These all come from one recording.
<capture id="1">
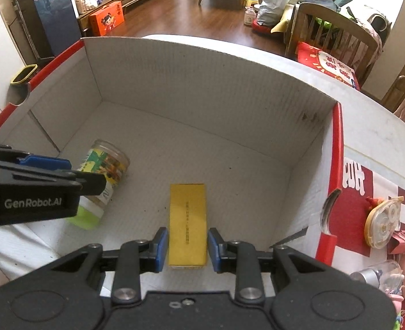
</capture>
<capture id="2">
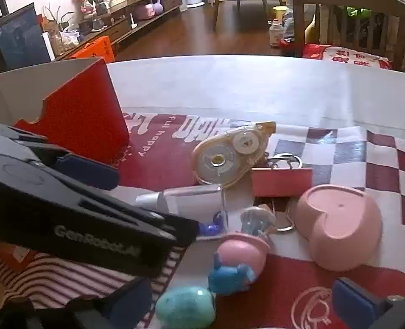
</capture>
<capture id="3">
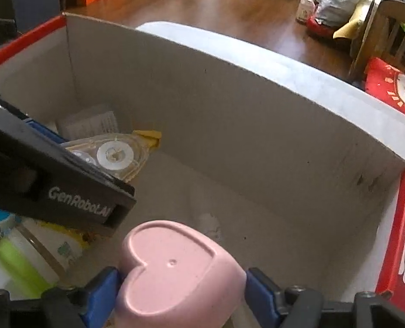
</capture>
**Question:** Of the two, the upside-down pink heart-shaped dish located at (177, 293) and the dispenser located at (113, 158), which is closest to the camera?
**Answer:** the upside-down pink heart-shaped dish

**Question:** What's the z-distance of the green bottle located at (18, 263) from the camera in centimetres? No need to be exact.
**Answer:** about 16 centimeters

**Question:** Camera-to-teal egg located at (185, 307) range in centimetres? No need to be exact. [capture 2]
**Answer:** about 18 centimeters

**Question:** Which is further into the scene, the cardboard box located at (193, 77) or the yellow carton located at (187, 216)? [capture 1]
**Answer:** the cardboard box

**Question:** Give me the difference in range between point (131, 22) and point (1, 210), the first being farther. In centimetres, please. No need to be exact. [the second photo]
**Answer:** about 306 centimeters

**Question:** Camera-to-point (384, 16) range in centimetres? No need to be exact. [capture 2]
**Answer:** about 127 centimeters

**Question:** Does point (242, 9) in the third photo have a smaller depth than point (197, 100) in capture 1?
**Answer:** nope

